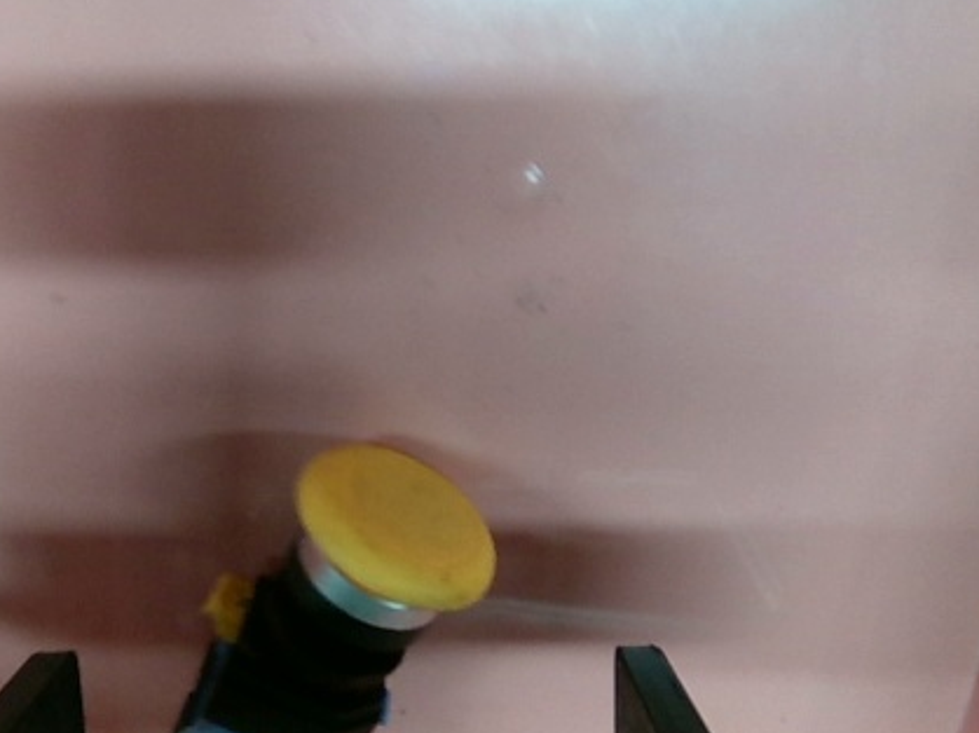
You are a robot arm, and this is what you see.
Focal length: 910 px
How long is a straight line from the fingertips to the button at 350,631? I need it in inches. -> 0.3 inches from the fingertips.
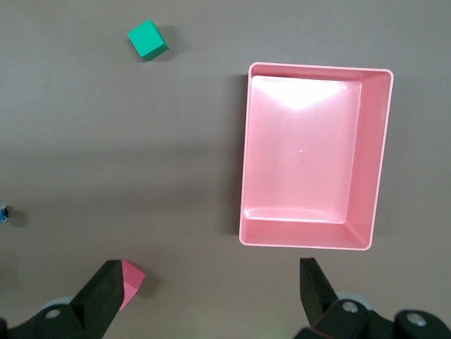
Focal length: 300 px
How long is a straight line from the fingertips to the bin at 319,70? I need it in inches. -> 17.5 inches from the fingertips.
